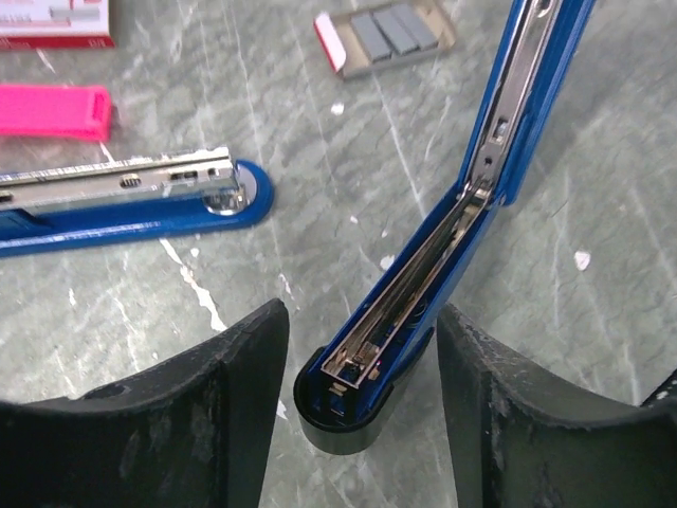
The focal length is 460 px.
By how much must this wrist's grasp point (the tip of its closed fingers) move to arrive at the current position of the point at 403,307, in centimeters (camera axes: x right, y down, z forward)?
(1.8, 0.3, 2.9)

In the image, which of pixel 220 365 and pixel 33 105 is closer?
pixel 220 365

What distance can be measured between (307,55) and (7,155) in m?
0.167

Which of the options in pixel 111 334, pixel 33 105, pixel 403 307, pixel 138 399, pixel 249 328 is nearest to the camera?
pixel 138 399

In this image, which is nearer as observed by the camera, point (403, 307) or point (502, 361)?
point (502, 361)

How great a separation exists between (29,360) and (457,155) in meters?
0.235

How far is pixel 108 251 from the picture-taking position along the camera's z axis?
0.768 ft

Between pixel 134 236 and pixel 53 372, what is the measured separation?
0.070 m

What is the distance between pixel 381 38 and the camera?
26.8cm

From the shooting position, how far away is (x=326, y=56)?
0.274 m

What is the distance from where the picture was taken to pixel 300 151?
253mm

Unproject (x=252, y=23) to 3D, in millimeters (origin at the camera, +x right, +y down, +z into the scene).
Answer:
(-51, -139, 280)

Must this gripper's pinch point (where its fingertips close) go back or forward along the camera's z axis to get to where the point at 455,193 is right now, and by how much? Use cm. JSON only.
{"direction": "forward", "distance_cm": 7.0}

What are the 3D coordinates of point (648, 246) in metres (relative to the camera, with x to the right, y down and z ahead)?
(0.174, -0.005, 0.239)

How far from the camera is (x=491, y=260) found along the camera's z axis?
0.235m

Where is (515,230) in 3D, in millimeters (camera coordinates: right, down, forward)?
(97, -13, 241)

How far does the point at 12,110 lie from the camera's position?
0.240 m

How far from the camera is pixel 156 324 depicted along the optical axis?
0.733ft

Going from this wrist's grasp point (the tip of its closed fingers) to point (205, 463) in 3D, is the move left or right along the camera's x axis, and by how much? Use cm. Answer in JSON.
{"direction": "left", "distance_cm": 3.1}

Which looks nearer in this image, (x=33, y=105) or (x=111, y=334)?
(x=111, y=334)

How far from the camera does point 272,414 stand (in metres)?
0.132

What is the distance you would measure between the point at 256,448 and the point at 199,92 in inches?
8.32

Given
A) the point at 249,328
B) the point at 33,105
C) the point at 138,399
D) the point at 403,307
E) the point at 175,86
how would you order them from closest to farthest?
the point at 138,399 < the point at 249,328 < the point at 403,307 < the point at 33,105 < the point at 175,86

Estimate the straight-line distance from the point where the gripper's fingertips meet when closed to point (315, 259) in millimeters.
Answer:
89

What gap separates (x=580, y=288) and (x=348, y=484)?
0.152 m

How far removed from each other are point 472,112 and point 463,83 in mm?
21

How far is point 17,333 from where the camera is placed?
221mm
